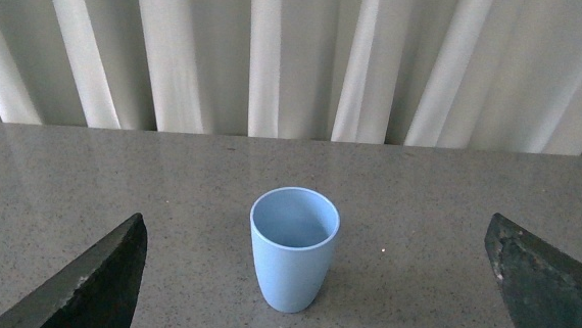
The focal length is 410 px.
A grasp on the blue cup requires a jaw opening of about 6.8 cm.
The object referred to as the blue cup is roughly 11.8 cm long.
The camera is separated from the blue cup by 32.1 cm.
